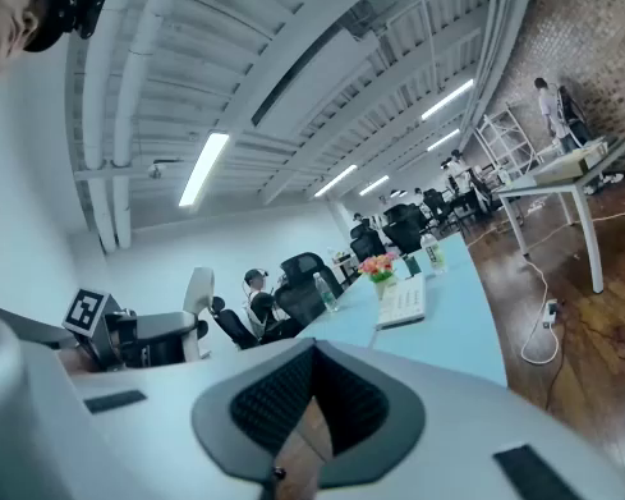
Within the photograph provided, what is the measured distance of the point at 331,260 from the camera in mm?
4392

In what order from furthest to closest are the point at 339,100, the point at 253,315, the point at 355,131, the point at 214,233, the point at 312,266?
the point at 355,131 → the point at 214,233 → the point at 339,100 → the point at 253,315 → the point at 312,266

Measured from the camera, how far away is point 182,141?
1883mm

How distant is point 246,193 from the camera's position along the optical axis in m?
3.695

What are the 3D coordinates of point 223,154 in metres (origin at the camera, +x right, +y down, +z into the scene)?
(-1.056, -1.115, 2.008)

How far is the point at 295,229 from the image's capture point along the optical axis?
4114 millimetres

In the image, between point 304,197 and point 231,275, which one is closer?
point 231,275

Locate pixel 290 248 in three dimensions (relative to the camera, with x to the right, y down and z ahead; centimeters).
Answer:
(-43.4, -2.4, 383.5)

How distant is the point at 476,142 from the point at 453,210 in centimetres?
211.0

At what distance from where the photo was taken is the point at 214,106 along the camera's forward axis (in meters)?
1.707

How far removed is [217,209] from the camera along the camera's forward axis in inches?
125.97

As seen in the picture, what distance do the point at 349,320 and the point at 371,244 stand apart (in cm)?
219.1

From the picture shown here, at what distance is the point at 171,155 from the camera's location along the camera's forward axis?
198.2cm

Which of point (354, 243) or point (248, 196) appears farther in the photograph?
point (248, 196)

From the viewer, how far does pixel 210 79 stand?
4.554ft

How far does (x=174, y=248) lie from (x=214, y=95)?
2117 mm

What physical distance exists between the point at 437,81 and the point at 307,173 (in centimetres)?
333.8

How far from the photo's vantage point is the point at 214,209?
3150 millimetres

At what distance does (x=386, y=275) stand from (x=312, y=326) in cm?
46.3

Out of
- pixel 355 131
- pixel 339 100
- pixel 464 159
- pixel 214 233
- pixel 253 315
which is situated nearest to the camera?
pixel 253 315

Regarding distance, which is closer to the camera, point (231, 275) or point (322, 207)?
point (231, 275)

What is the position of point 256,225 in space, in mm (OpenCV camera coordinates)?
(-1063, -454, 3559)

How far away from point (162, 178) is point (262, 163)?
5.169 ft
